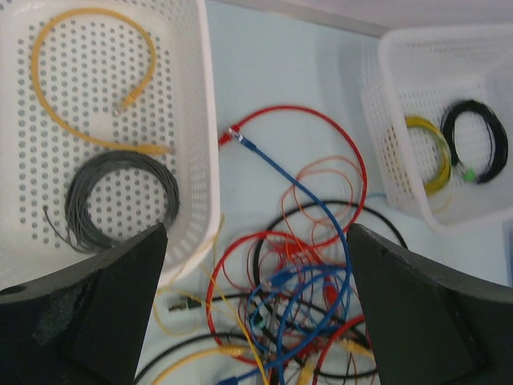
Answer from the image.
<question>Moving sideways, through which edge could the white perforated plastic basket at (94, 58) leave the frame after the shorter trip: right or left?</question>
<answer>left</answer>
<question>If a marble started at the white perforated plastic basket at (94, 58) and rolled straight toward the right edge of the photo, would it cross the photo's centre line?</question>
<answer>yes</answer>
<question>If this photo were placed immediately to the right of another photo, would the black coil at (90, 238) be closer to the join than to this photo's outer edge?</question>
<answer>yes</answer>
